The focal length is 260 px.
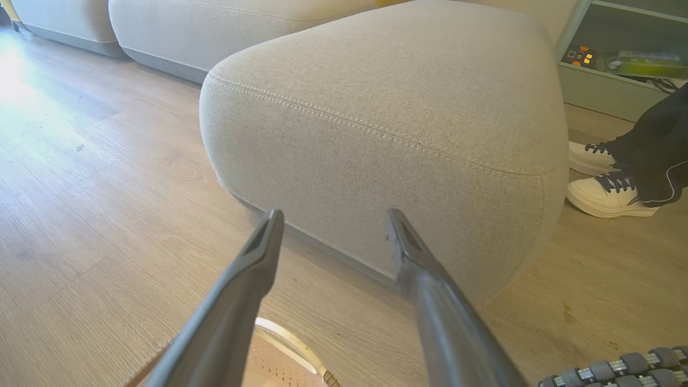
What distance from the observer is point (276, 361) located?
346 millimetres

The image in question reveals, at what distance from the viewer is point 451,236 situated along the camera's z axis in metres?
0.308

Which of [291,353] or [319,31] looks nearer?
[291,353]

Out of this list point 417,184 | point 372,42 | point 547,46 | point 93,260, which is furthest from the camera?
point 547,46

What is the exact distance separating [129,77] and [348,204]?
135.5 cm

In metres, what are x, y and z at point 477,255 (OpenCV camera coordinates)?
(0.159, 0.082, 0.309)

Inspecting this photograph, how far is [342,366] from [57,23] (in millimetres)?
2056

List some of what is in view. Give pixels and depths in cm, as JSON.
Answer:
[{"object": "low shelf", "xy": [618, 80], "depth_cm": 108.9}, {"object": "grey seat", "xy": [387, 107], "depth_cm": 31.8}]

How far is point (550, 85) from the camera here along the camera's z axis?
0.406m

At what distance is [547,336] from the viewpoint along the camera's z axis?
471 mm

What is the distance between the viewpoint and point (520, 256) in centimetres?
30.4

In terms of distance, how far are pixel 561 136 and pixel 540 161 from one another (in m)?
0.081

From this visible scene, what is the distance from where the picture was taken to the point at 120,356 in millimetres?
403

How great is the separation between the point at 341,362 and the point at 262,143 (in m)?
0.371

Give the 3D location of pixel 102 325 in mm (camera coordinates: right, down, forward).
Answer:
(-412, 241, 432)

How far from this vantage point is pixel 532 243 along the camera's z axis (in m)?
0.297

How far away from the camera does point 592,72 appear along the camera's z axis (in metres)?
1.127

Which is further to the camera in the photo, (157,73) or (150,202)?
(157,73)
